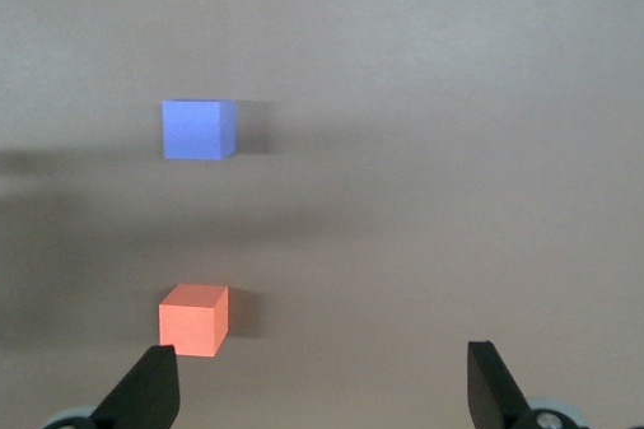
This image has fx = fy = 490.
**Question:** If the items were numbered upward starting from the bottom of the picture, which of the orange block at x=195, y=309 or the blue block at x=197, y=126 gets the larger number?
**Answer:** The blue block

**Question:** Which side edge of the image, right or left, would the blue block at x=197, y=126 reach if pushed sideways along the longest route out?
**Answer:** Right

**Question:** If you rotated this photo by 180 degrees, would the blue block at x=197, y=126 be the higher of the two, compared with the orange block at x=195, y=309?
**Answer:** No

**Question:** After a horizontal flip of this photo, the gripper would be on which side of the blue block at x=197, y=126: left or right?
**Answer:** Left

